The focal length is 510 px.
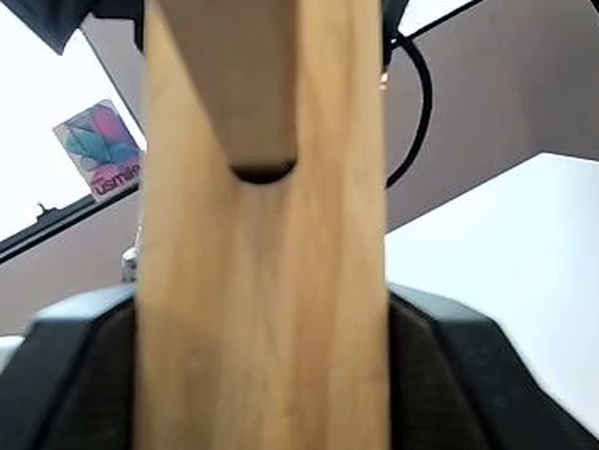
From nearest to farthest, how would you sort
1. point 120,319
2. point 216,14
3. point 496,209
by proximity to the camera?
1. point 216,14
2. point 120,319
3. point 496,209

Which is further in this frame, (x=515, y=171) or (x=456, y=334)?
(x=515, y=171)

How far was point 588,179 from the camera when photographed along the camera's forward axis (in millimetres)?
770

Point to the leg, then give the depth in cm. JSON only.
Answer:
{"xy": [259, 410], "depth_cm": 7.9}

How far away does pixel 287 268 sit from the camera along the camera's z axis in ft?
0.280

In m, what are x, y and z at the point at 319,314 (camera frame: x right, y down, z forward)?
(0.003, 0.015, 0.083)

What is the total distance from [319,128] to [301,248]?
0.022m

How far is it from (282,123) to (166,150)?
0.084 feet

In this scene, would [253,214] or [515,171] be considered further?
[515,171]

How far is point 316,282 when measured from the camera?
0.085 m

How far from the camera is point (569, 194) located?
29.61 inches

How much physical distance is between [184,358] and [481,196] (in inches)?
33.59

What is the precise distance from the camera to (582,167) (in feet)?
2.665

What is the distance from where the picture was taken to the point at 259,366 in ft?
0.266

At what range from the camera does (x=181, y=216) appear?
88 millimetres

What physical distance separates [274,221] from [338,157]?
0.016m

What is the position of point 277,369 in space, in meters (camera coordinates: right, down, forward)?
(-0.003, 0.023, 0.081)

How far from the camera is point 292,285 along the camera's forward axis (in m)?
0.085
